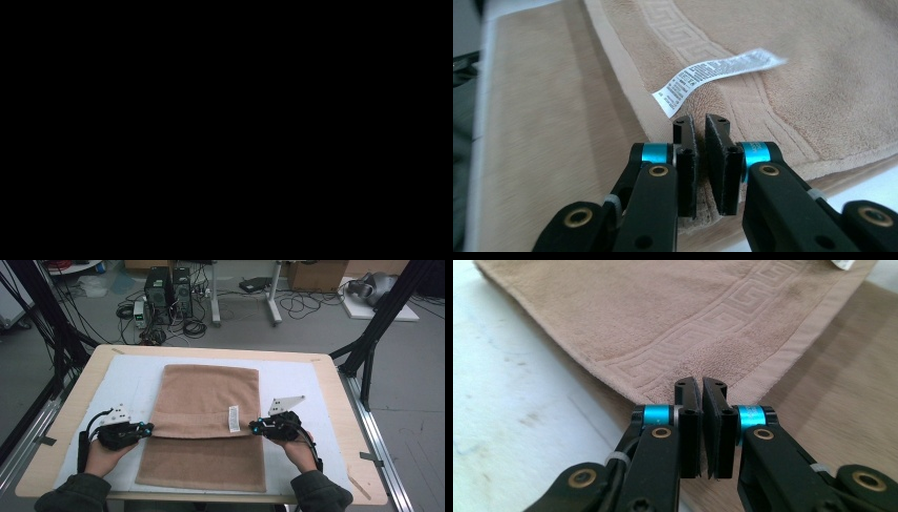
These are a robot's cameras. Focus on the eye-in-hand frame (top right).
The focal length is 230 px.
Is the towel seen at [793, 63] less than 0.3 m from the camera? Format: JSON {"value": true}
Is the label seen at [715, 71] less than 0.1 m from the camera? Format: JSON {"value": false}
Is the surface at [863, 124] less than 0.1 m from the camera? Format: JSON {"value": false}
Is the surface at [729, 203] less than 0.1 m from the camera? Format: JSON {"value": true}
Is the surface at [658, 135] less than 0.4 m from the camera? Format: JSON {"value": true}
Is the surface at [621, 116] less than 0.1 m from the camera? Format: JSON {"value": false}
